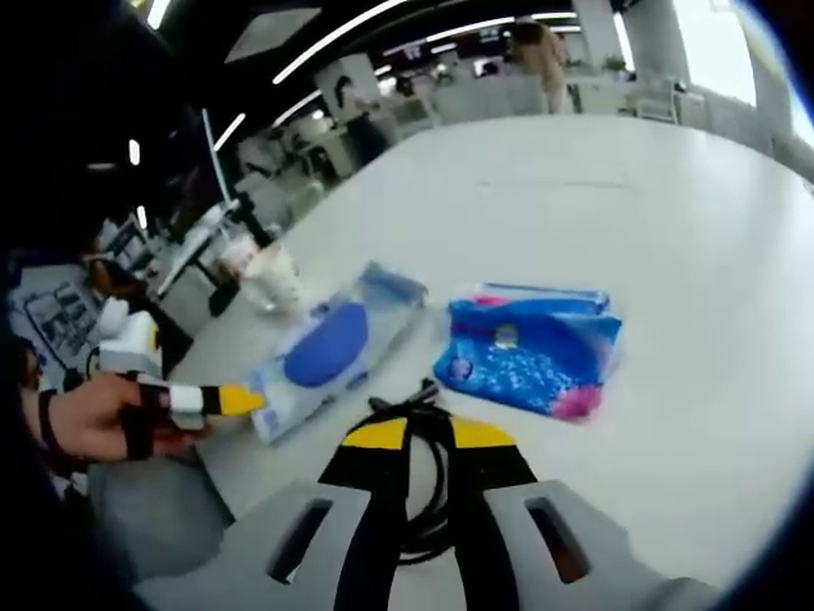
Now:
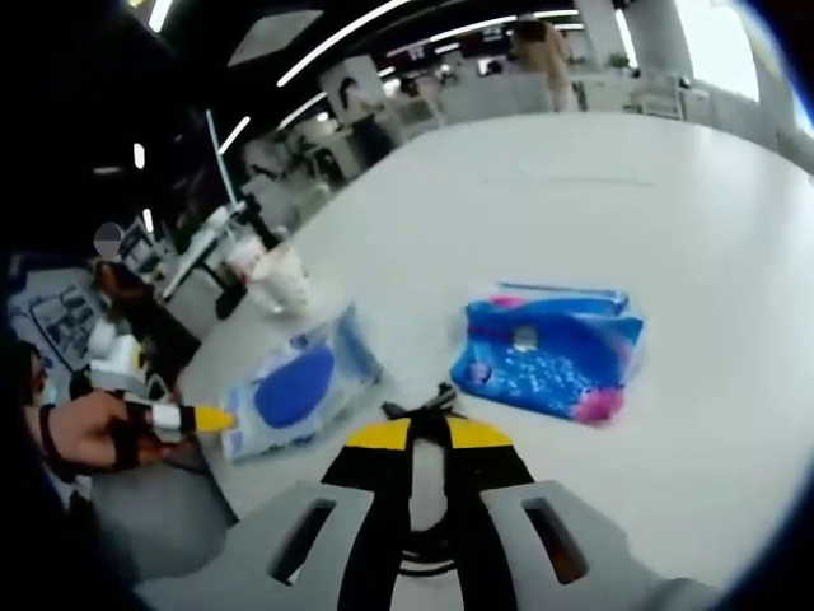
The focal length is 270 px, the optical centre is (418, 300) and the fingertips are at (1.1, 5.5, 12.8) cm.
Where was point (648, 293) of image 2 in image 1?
[630, 293]
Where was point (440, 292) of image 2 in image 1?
[426, 290]
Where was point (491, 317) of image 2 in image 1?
[473, 315]
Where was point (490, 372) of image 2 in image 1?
[471, 368]
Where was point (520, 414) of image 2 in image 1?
[501, 409]
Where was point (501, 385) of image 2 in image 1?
[482, 381]
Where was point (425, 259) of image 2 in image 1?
[413, 258]
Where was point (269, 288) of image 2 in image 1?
[261, 286]
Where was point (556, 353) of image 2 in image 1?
[536, 351]
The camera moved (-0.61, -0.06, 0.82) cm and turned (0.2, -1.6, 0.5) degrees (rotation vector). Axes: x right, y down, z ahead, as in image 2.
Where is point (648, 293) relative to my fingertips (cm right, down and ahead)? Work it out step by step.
Same point in image 1: (630, 293)
Lens distortion: too large to triangulate
Depth ≈ 17.4 cm
Right of the camera ≈ 20.3 cm
Down from the camera ≈ -0.6 cm
Offset = (right, down, depth) - fingertips = (20.3, -0.6, 17.4) - (1.1, 5.5, 12.8) = (19.2, -6.1, 4.6) cm
Between the fingers? no
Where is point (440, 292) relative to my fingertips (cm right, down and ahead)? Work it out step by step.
Same point in image 1: (426, 290)
Lens distortion: small
With the camera's turn undone = (426, 290) rotated by (-0.2, 1.6, -0.5) degrees = (433, 291)
Disparity in x = 433 - 440 = -7 px, too small to triangulate
Depth ≈ 27.4 cm
Right of the camera = (x - centre x) * depth / focal length = (440 - 418) * 27.4 / 270 = 2.2 cm
Down from the camera = (y - centre y) * depth / focal length = (292 - 300) * 27.4 / 270 = -0.8 cm
Offset = (right, down, depth) - fingertips = (2.2, -0.8, 27.4) - (1.1, 5.5, 12.8) = (1.1, -6.3, 14.6) cm
Between the fingers? no
